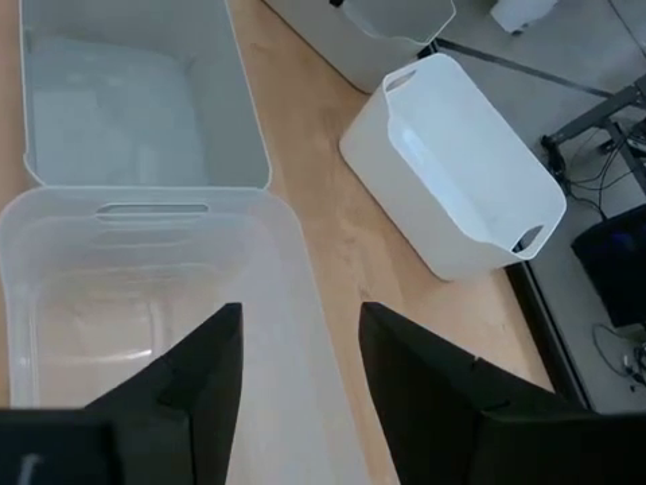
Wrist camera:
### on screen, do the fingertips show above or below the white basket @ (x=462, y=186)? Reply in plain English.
The fingertips appear below the white basket @ (x=462, y=186) in the 2D image.

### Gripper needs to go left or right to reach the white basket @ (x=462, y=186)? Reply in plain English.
The white basket @ (x=462, y=186) lies to the gripper's right.

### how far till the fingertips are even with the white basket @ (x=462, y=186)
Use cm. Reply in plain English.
For the fingertips to be even with the white basket @ (x=462, y=186), the arm must advance 37.3 centimeters.

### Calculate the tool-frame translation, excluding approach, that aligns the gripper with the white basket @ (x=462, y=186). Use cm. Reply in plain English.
The sideways and vertical offset from the gripper's axis to the white basket @ (x=462, y=186) is 21.0 centimeters to the right and 5.2 centimeters down.

